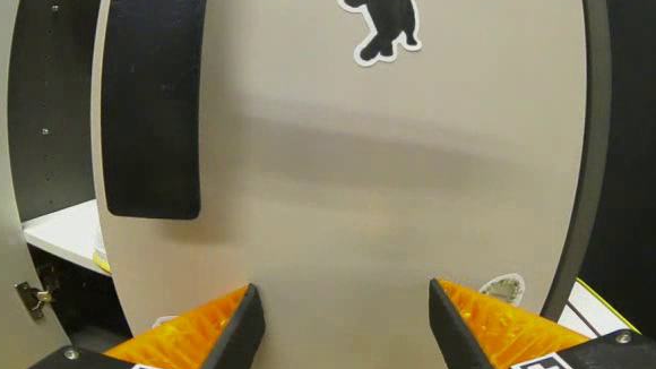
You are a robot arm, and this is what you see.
Camera distance of the spot at (35,205) (centimetres)? Format: JSON
=> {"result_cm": 31.1}
Compared to the spot at (253,106), how much farther from the lens is the spot at (91,80) (centimetres)? Format: JSON
=> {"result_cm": 22.7}
Camera-to-spot at (630,213) range (centimetres)? Format: JSON
=> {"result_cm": 57.4}
How far is it from the spot at (35,205) over to the spot at (253,106) (centimetres)? Format: JSON
=> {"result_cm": 35.0}
